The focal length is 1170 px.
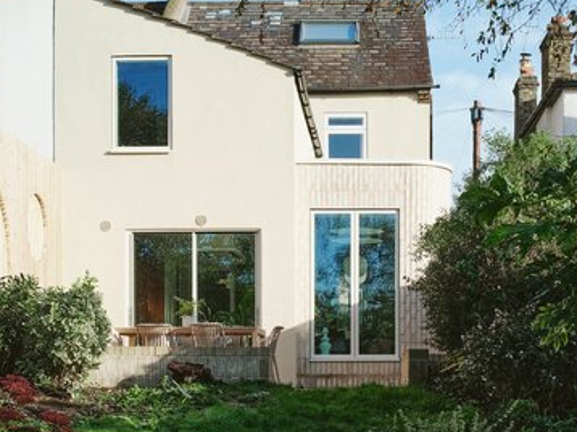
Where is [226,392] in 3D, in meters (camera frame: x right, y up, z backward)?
(-0.87, -2.48, -16.67)

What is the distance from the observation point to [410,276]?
67.0 ft

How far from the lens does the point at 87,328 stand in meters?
16.0

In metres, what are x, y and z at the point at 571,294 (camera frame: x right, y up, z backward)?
(2.28, -0.63, -9.38)

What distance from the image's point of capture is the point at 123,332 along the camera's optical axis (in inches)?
767

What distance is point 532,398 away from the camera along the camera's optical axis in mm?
12313

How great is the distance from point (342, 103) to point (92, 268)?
7.65 metres

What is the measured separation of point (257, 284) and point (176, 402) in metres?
4.90

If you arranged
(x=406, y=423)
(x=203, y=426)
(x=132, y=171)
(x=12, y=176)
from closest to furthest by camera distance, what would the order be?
1. (x=406, y=423)
2. (x=203, y=426)
3. (x=12, y=176)
4. (x=132, y=171)

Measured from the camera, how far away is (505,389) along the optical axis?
12.5m

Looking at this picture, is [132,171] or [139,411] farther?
[132,171]

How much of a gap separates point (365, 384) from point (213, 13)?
1235 cm

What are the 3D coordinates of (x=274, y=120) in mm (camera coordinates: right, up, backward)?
(-233, 1630, -19933)

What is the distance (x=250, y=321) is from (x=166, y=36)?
16.6 feet

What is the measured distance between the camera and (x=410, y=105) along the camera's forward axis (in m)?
25.0

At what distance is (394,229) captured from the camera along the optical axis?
811 inches

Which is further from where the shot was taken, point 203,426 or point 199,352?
point 199,352

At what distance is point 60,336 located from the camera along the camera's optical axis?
15738mm

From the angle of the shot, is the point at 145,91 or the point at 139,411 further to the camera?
the point at 145,91

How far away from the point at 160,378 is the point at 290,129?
4.75 meters

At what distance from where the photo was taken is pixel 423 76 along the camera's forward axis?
2489 cm

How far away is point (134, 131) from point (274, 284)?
3.54 m

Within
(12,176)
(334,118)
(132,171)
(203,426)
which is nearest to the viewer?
(203,426)
